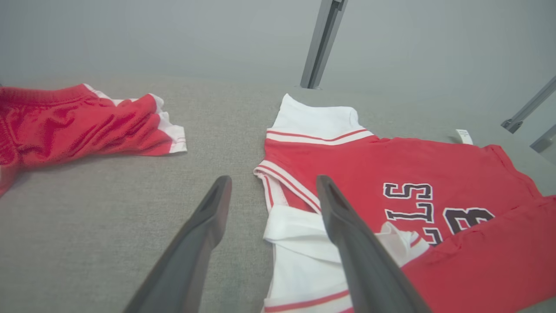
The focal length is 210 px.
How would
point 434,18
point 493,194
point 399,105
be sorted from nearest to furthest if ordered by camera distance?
point 493,194 < point 399,105 < point 434,18

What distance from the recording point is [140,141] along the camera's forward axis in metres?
0.215

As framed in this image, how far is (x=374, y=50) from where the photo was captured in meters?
0.650

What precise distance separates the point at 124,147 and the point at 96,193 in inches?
1.96

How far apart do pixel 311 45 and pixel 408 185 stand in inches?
21.02

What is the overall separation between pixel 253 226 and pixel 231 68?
0.580 metres

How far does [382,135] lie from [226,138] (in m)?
0.237

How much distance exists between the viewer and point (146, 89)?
320mm

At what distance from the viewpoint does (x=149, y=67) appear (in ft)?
1.981

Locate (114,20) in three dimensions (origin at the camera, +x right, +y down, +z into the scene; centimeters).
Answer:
(-41.9, -36.8, 51.1)

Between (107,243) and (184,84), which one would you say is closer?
(107,243)

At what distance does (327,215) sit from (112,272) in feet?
0.546

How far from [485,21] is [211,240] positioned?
0.967 meters

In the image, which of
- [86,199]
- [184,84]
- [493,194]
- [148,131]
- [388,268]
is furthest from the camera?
[184,84]

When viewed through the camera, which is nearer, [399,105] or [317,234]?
[317,234]

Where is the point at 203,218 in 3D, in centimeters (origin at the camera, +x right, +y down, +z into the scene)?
(-2.8, 1.9, 7.8)

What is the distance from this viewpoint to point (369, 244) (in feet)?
0.223

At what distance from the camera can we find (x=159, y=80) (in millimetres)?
350

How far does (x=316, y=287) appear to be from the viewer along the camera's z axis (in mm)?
157

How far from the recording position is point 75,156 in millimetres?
193

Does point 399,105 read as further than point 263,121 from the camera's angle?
Yes

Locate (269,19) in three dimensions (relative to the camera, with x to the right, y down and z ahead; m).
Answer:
(-0.025, -0.390, 0.559)

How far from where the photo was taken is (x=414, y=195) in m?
0.246
